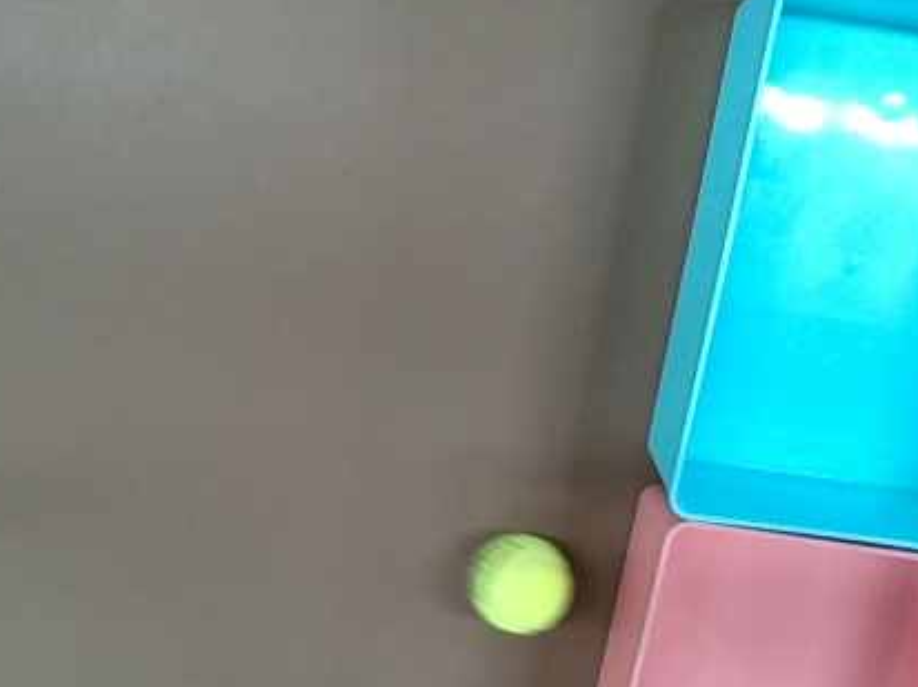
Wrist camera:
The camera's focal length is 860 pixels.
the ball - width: 0.071m.
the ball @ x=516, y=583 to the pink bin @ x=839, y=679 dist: 0.268m.
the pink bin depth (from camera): 0.643m.
